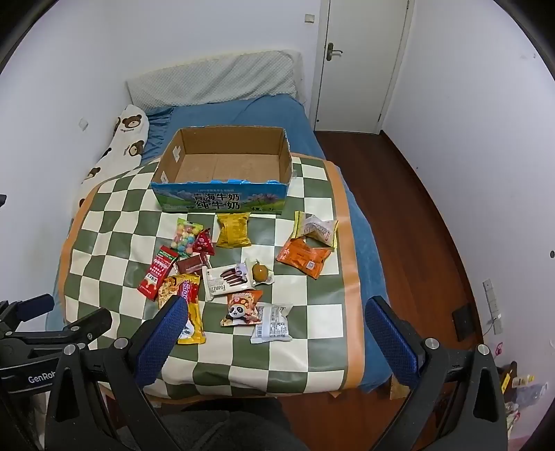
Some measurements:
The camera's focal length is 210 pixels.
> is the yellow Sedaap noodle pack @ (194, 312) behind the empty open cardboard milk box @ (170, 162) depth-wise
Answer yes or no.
no
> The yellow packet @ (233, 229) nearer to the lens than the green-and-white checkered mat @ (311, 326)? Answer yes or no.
no
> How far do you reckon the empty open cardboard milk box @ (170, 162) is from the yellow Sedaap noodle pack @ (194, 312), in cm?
Around 42.0 cm.
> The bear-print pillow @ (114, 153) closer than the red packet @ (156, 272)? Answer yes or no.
no
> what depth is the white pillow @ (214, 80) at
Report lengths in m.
1.424 m.
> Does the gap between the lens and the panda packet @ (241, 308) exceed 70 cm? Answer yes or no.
no
